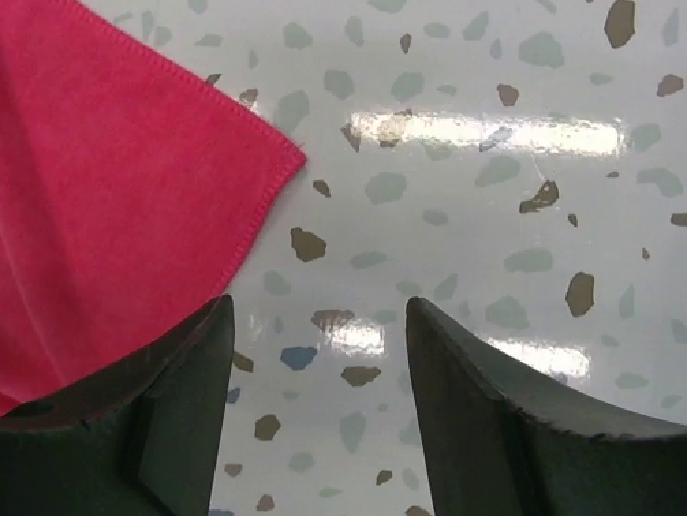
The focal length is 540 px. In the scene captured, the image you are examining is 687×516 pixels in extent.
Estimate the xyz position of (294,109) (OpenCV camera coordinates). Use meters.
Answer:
(-0.024, -0.071, 0.255)

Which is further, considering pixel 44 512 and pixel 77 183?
pixel 77 183

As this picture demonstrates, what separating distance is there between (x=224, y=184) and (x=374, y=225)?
7.6 cm

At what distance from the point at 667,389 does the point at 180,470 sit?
0.768 ft

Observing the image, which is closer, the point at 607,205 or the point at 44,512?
the point at 44,512

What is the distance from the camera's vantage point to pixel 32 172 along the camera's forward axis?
0.275 metres

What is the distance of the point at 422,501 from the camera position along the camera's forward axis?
271 millimetres

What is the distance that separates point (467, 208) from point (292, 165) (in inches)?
3.32

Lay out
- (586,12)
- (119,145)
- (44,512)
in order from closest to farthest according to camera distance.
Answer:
(44,512) < (586,12) < (119,145)

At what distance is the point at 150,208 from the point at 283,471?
0.499 feet

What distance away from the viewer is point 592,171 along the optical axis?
9.47 inches

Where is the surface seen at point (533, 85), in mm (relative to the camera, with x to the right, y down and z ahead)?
(84, -77, 239)

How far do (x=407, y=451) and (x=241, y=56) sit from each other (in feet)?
0.688

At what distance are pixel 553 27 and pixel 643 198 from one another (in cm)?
8.5

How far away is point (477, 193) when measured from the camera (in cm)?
24.9

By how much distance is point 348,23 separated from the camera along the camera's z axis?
24.7 cm

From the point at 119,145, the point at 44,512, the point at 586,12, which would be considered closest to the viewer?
the point at 44,512

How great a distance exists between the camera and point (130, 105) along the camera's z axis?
0.264 metres

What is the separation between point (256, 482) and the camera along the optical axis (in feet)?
0.926

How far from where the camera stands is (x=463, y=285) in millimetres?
255

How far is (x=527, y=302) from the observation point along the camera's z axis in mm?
251

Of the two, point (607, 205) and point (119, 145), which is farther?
point (119, 145)

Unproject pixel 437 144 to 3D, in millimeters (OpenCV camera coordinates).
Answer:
(43, -53, 248)
